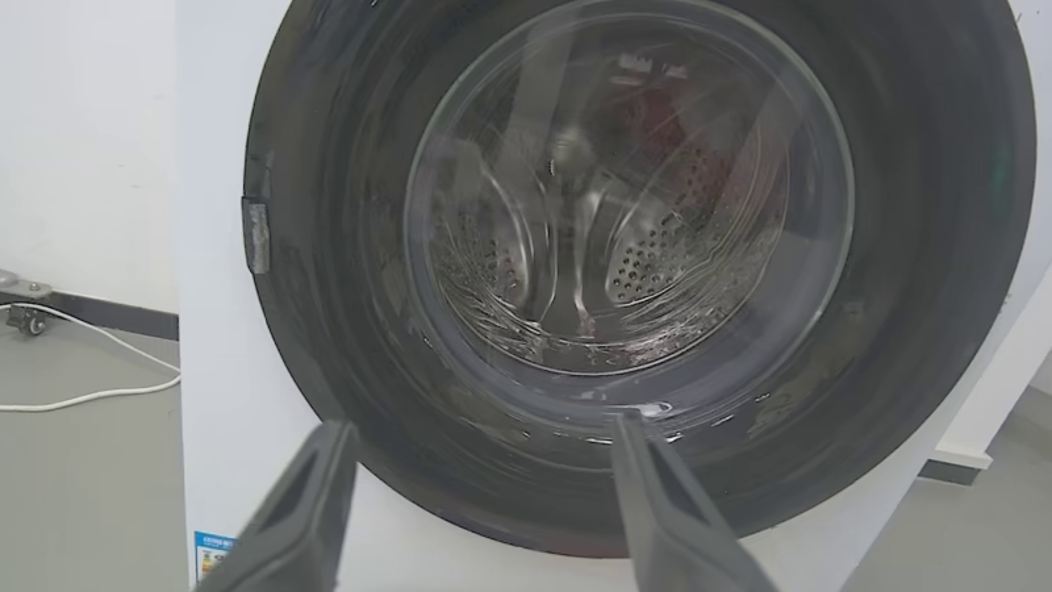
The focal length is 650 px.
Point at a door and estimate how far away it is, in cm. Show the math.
Pixel: (308, 267)
Endpoints: (245, 247), (1022, 247)
Span in pixels = 1022 - 245 = 777 px
Actual span ~ 48.9 cm
Depth = focal length * actual span / span in pixels = 650 * 48.9 / 777 = 40.9 cm
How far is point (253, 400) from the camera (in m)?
0.513
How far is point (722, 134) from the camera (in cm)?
43.5
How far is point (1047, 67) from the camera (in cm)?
38.3
